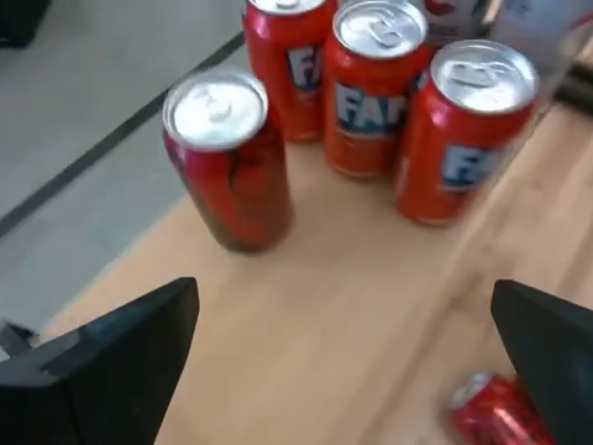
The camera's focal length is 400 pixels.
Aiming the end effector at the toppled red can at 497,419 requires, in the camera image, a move down.
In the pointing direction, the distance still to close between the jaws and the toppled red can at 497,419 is 15.2 cm.
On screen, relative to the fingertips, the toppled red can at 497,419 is lower.
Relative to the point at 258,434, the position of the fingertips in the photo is higher.
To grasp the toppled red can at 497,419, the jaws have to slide right.
